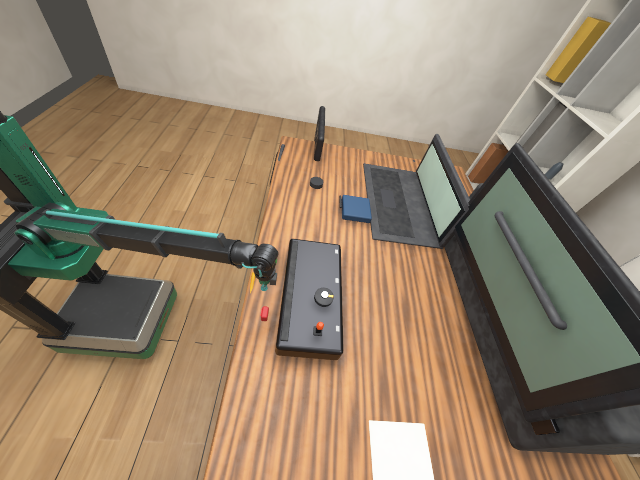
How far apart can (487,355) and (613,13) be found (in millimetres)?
3256

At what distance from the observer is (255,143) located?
11.187 ft

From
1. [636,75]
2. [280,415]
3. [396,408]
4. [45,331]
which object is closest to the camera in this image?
[280,415]

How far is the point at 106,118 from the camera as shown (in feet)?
10.55

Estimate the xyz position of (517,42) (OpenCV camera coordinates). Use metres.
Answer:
(2.282, -2.282, 3.166)

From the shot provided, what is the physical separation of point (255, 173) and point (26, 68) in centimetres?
281.7

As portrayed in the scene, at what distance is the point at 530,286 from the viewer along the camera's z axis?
100.9 centimetres

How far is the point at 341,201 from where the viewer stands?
179.0cm

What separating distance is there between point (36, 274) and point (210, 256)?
2.955 ft

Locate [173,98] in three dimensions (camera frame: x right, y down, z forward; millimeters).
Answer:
(-2007, -1938, 3753)

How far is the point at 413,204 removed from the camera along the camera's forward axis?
187.5cm

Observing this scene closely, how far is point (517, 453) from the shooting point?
1.04m

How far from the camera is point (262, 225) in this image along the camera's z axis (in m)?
1.55

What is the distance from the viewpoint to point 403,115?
12.631ft

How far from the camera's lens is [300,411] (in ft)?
3.31

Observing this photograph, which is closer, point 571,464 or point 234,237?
point 571,464

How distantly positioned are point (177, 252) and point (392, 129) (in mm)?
3836

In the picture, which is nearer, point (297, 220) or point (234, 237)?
point (297, 220)

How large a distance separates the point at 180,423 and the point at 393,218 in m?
1.73

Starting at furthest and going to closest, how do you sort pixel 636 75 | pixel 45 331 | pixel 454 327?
1. pixel 636 75
2. pixel 45 331
3. pixel 454 327

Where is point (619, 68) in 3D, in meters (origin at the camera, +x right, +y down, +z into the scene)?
(2.327, -1.332, 2.129)

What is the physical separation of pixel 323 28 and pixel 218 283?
9.950 ft

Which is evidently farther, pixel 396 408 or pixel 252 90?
pixel 252 90
